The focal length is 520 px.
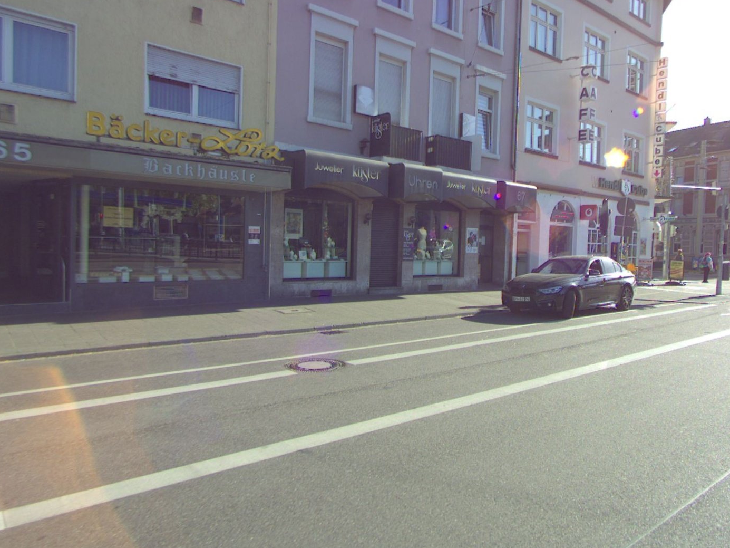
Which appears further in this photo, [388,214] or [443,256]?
[443,256]

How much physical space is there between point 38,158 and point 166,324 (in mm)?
3431

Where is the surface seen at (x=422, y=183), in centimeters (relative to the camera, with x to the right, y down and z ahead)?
(161, -242, 1440)

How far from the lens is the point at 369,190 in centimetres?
1486

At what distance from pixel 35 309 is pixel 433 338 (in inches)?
304

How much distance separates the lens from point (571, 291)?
12.2 m

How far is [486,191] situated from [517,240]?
154 inches

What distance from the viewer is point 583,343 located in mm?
8665

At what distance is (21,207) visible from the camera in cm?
1303

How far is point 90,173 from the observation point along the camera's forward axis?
10818 millimetres

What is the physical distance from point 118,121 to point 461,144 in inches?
412

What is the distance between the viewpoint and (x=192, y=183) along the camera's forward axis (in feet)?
39.7

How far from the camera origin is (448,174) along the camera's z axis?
15464mm

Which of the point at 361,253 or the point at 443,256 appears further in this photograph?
the point at 443,256

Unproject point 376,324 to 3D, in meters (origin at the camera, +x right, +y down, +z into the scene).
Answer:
(0.26, 1.00, 10.87)

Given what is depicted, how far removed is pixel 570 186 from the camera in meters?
21.1

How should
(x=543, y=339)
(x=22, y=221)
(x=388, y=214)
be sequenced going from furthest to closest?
(x=388, y=214)
(x=22, y=221)
(x=543, y=339)

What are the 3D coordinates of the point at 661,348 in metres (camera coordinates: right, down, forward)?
(4.70, 1.13, 8.15)

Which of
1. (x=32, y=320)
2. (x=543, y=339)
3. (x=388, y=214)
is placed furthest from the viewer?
(x=388, y=214)

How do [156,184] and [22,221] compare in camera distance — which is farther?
[22,221]

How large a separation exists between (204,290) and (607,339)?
877 centimetres

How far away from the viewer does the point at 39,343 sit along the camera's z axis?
7969mm

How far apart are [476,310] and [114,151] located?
8.70 meters
